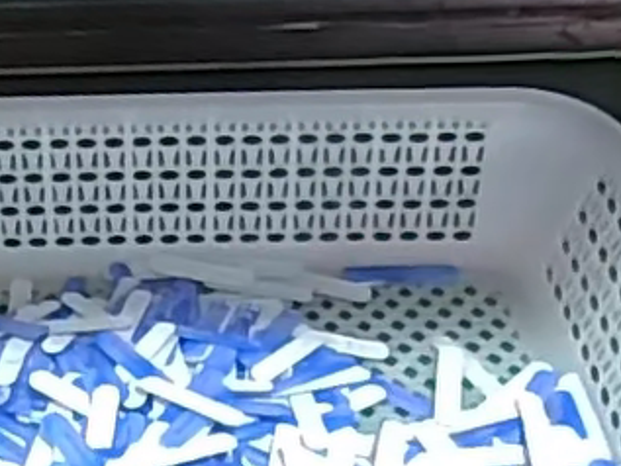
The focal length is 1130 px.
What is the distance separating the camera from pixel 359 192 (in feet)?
1.808

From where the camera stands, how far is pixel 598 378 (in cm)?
49.1

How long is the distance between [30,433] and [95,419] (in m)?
0.026

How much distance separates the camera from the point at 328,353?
1.647 ft

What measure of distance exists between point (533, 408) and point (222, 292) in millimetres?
147

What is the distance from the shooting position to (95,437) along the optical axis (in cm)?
42.7

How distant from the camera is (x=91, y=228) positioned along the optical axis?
1.758ft

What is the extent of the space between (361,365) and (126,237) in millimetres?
129

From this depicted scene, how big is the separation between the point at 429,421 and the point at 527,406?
4.4 centimetres

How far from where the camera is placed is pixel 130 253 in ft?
1.776

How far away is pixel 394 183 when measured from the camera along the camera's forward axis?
551 millimetres

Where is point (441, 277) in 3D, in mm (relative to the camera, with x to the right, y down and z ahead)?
(61, 22, 558)

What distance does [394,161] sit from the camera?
1.795 feet

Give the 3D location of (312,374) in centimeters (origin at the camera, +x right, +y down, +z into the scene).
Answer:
(0.0, 6.1, 48.7)

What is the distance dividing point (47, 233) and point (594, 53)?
397mm

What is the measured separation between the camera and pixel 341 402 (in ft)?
1.577

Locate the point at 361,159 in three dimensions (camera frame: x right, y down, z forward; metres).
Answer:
(0.022, -0.034, 0.546)
